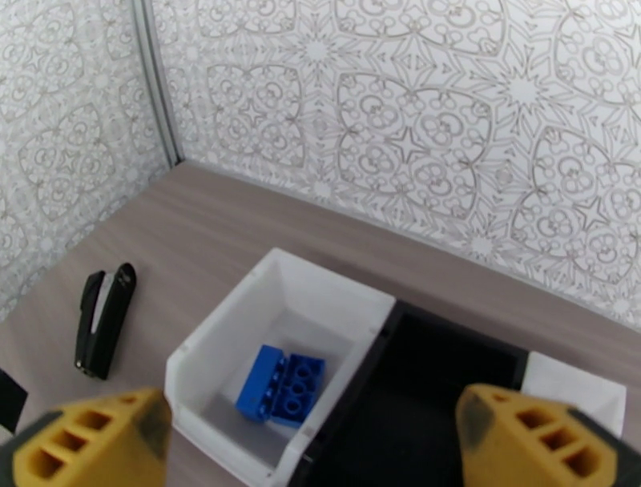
Give me the depth of the black bin at (449, 376). (in centimeters)
26.4
Given point (115, 428) and the stapler at (105, 320), return the one closer to the camera.
point (115, 428)
Could you figure out which of point (429, 53) and point (473, 171) is farther away?
point (473, 171)
depth of point (312, 344)
(in centimeters)
31.7
Roughly how far is the stapler at (105, 320) from point (429, 53) in the actual scene, in centimeters?
45.5
i need the depth for point (351, 355)
(in centimeters)
22.8
Please report the distance between the lens and point (80, 56). (in centimeters)
38.2
